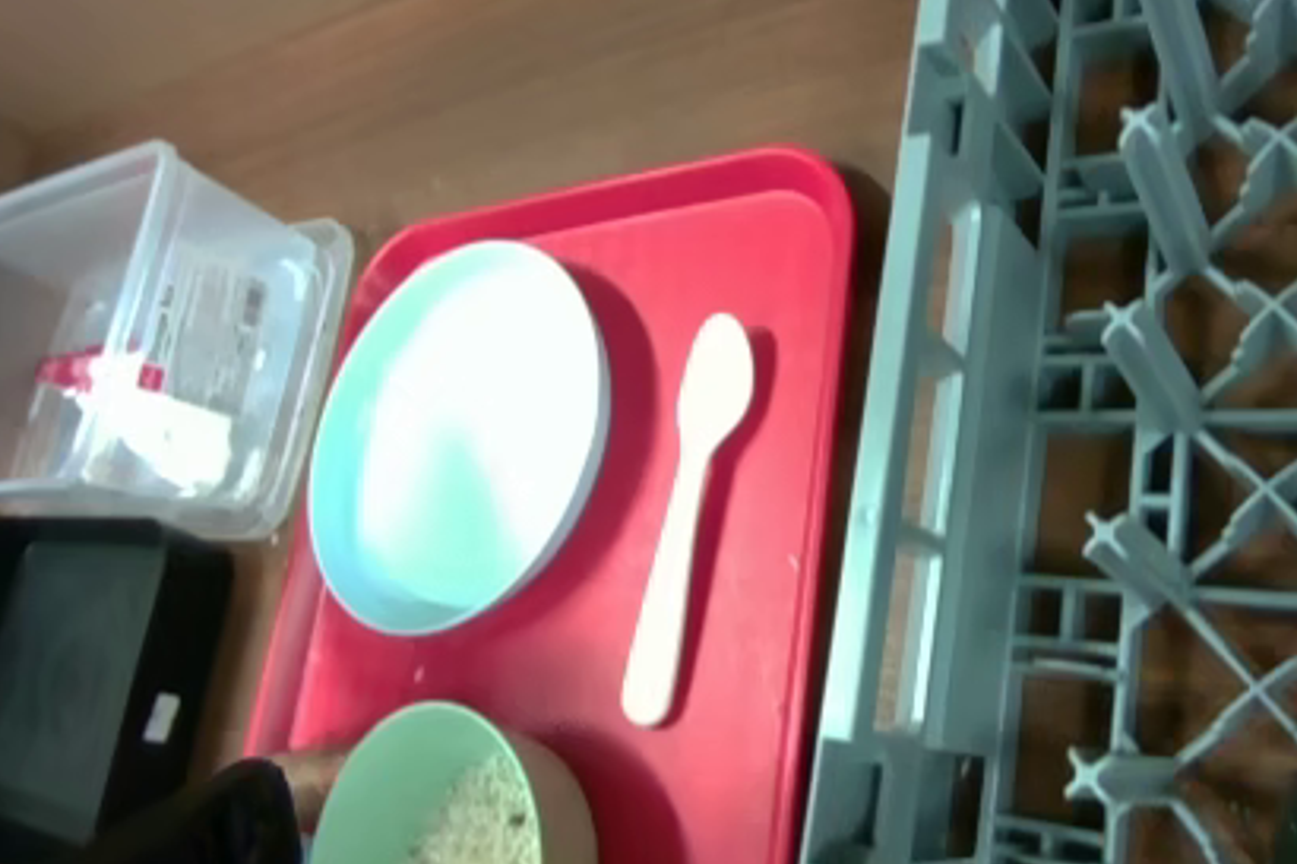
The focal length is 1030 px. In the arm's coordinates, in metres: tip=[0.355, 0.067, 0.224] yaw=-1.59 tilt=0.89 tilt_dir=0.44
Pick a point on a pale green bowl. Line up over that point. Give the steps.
Pale green bowl: pixel (419, 751)
Where the gripper would land: (1140, 809)
Gap right in the image ≈ -0.279 m
Gap up in the image ≈ 0.020 m
Image right, in the arm's axes = (cos(yaw), sin(yaw)) = (cos(-1.59), sin(-1.59)) = (-0.019, -1.000)
Image up, in the arm's axes = (-sin(yaw), cos(yaw)) = (1.000, -0.019)
Move = gap right × image right + gap up × image up = -0.279 × (-0.019, -1.000) + 0.020 × (1.000, -0.019) = (0.025, 0.279) m
Goal = tip + move = (0.355, 0.067) + (0.025, 0.279) = (0.380, 0.346) m
Distance to move = √(0.025² + 0.279²) = 0.280 m
Lined up to begin with (within 0.02 m)? 0.280 ≥ 0.02, so no
